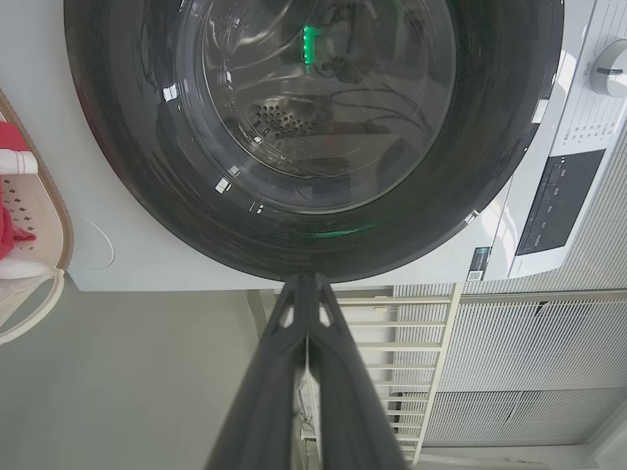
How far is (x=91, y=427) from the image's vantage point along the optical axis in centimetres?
59.2

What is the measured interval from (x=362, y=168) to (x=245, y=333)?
1.338 meters

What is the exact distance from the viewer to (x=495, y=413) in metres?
2.467

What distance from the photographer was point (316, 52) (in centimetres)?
39.0

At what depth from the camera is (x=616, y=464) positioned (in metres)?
2.342

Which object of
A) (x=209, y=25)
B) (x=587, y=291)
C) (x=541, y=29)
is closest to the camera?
(x=541, y=29)

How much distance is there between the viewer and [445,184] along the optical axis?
0.387 meters

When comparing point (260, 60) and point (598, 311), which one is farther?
point (598, 311)

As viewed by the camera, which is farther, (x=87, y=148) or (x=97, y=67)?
(x=87, y=148)

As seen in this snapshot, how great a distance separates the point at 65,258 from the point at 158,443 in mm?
650

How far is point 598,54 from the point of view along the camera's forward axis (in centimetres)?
34.6

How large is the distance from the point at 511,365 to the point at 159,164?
2.501m

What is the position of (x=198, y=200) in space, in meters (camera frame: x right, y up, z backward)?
(-0.141, 0.042, -0.409)

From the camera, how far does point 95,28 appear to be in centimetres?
31.3

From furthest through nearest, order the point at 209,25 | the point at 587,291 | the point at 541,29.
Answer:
the point at 587,291 > the point at 209,25 > the point at 541,29

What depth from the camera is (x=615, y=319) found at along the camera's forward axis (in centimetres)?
187.6

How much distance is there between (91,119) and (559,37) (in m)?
0.464

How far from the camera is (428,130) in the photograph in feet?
1.261

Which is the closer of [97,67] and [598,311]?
[97,67]

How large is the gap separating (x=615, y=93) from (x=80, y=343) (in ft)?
2.836

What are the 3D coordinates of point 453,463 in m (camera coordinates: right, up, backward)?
(1.202, -1.957, -2.691)

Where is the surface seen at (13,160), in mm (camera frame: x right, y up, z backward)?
(-292, 73, -312)

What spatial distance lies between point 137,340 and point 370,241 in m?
0.639
